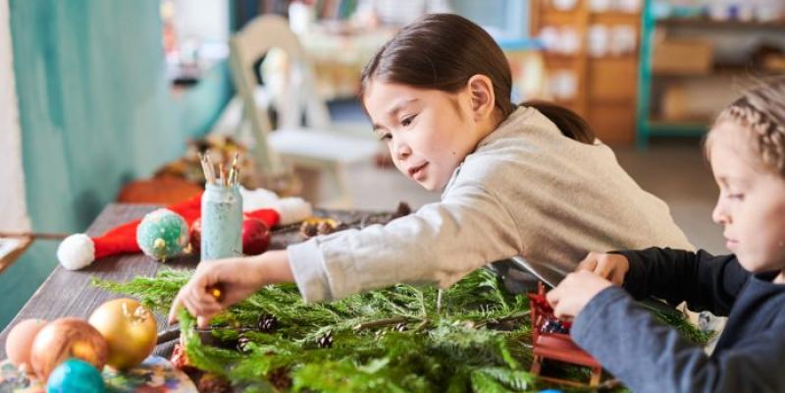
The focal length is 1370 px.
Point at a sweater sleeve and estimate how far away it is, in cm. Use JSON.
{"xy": [409, 248], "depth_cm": 151.2}
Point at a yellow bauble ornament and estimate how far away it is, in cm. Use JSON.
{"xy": [126, 331], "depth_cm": 152.3}
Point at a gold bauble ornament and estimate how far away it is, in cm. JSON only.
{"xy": [67, 346], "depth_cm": 147.0}
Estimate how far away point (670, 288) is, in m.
1.71
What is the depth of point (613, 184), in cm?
179.6
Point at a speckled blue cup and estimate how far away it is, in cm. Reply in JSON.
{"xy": [221, 222], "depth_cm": 185.3}
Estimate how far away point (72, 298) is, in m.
1.79
